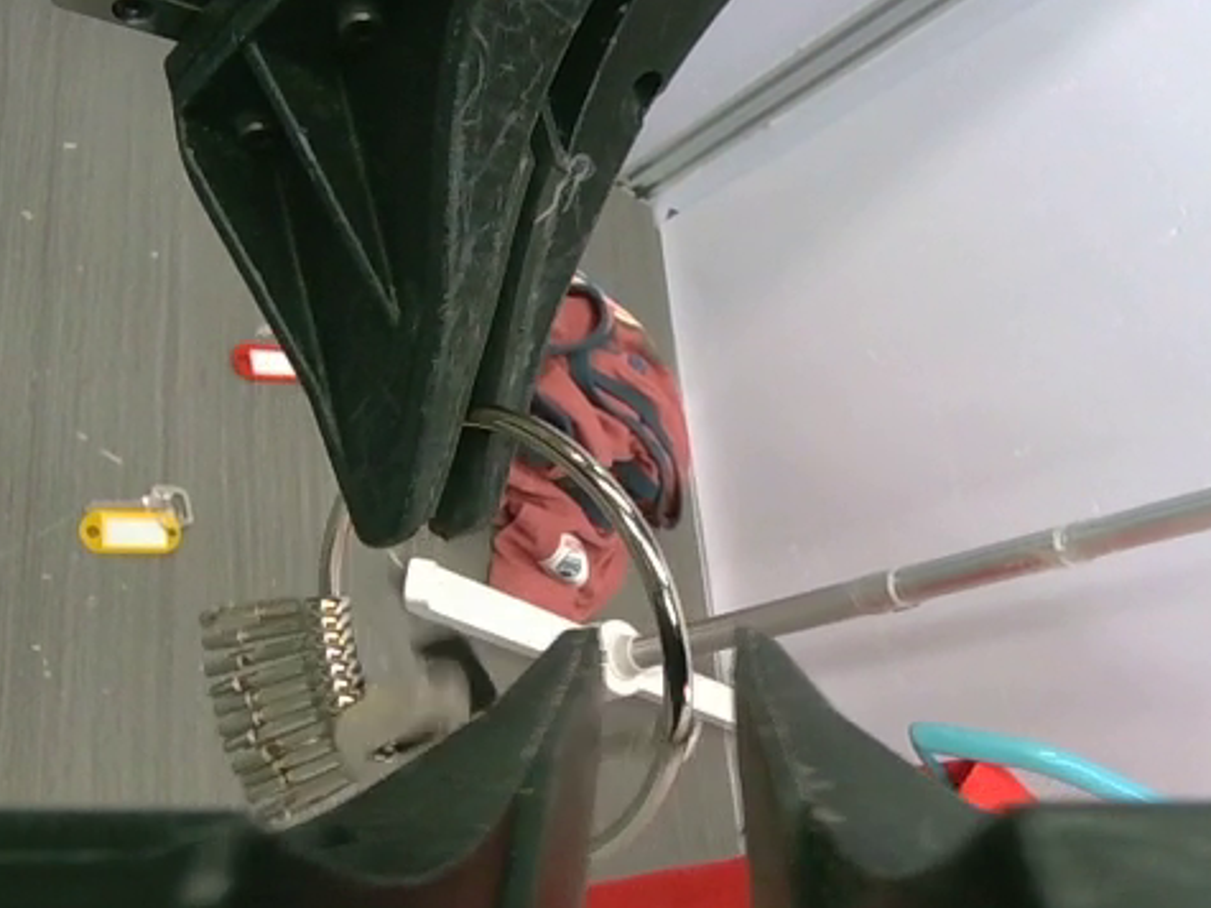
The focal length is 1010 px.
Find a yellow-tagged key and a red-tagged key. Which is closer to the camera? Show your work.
Yellow-tagged key: at (118, 529), depth ≈ 50.5 cm
Red-tagged key: at (261, 363), depth ≈ 60.0 cm
Depths: 50.5 < 60.0
Closer: yellow-tagged key
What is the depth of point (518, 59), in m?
0.134
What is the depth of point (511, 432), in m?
0.166
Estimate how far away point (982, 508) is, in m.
0.774
